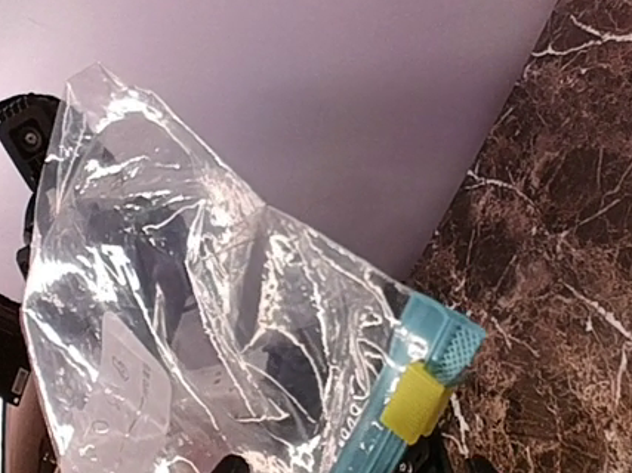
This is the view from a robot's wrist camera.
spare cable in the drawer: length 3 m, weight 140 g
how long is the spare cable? 3 m
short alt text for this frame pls Clear zip bag near a brown marbled surface
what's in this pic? A crinkled clear plastic bag with a blue closure strip and a yellow slider, in front of a plain pale surface and a brown marbled one, with black hardware at the left edge.
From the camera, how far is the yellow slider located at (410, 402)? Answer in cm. 10.2
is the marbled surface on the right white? No, it's dark brown with pale veins.
